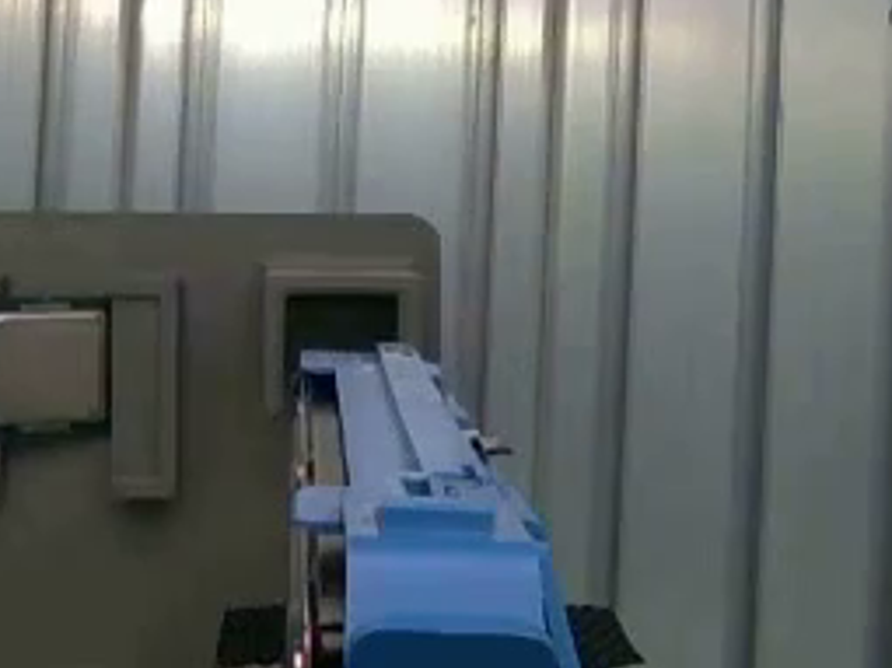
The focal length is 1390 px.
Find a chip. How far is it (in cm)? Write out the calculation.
Pixel: (40, 368)
Endpoints: (43, 306), (43, 431)
Apparent span = 431 − 306 = 125 px
True span ≈ 3.4 cm
Distance = focal length × true span ÷ apparent span = 1390 × 3.4 ÷ 125 = 37.8 cm
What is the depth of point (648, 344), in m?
0.392
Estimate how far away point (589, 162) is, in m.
0.393
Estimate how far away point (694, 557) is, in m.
0.390
